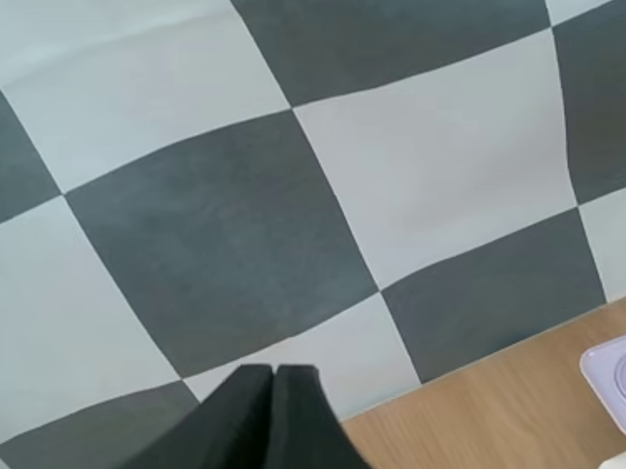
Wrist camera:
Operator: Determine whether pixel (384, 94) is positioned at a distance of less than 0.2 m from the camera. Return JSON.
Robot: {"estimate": false}
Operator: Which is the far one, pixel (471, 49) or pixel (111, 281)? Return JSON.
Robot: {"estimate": "pixel (111, 281)"}
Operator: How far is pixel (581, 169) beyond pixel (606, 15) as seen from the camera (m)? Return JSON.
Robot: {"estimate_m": 0.088}
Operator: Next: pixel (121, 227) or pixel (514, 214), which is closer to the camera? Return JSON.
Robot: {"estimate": "pixel (121, 227)"}
